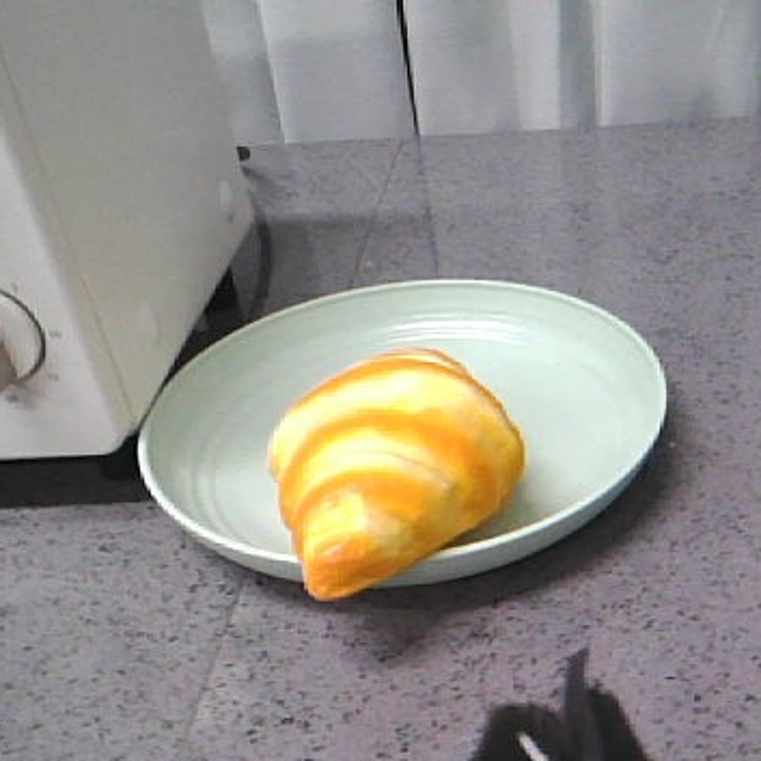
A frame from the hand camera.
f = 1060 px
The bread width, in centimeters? 7.7 centimeters
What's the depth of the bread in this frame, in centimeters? 31.6 centimeters
